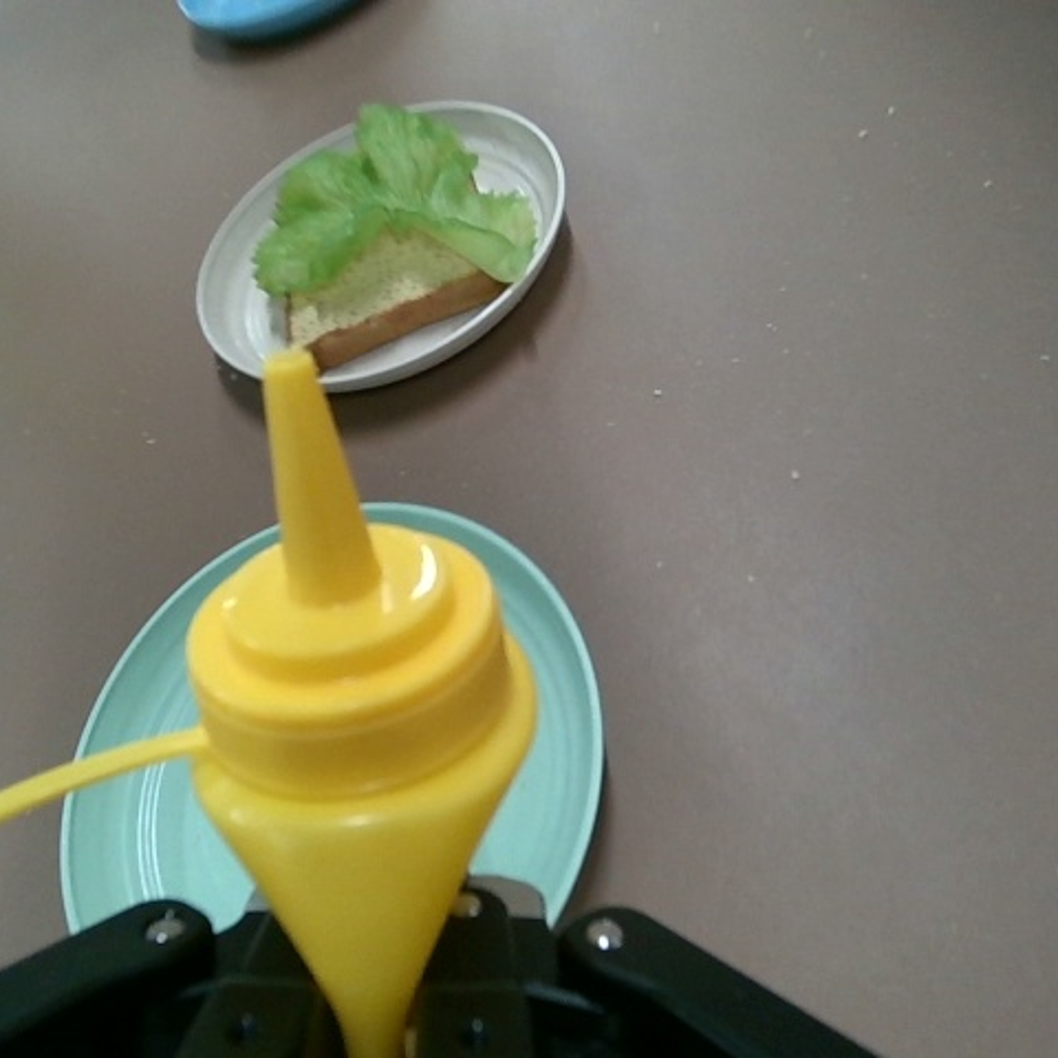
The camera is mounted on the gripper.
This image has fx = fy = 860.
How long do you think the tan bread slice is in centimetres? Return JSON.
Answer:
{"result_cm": 9.1}
